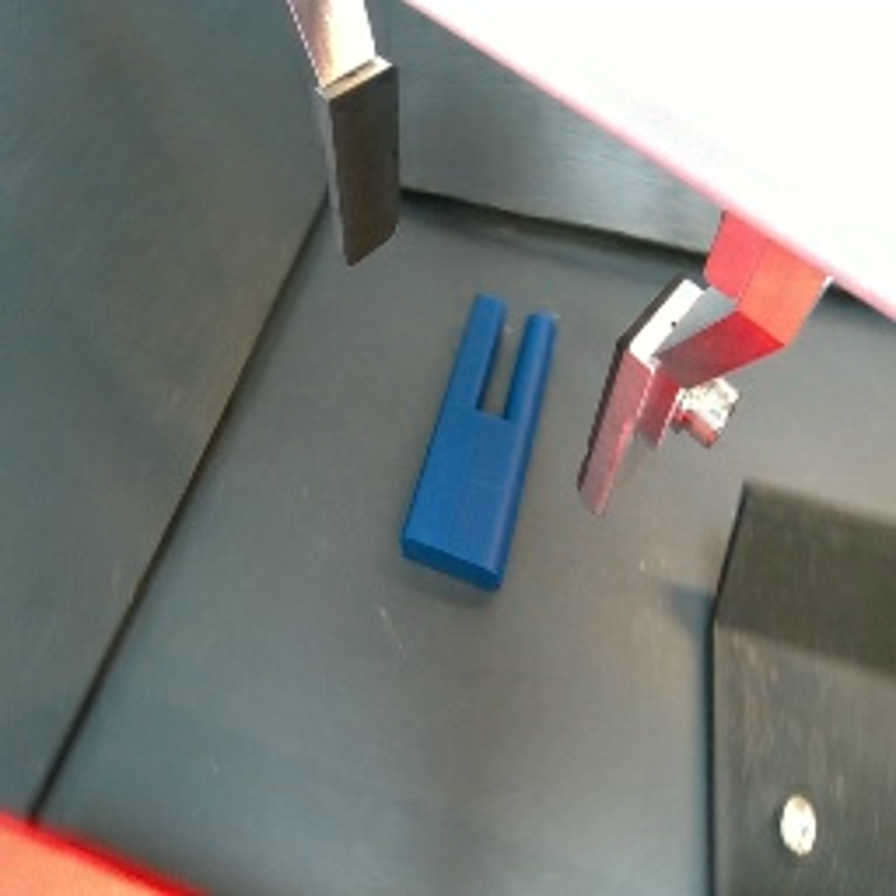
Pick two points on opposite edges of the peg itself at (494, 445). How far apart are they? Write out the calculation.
Real size: about 3.9 cm
Opposite edges: (435, 428), (529, 455)
Size in the image = sqrt((529 - 435)^2 + (455 - 428)^2) = 98 px
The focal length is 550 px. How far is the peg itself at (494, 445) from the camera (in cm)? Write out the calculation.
Distance = focal length * real size / size in the image = 550 * 3.9 / 98 = 21.9 cm
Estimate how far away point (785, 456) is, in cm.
23.4
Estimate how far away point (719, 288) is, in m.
0.097
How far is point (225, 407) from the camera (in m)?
0.245
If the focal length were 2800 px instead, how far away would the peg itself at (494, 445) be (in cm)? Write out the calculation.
Distance = focal length * real size / size in the image = 2800 * 3.9 / 98 = 111.4 cm
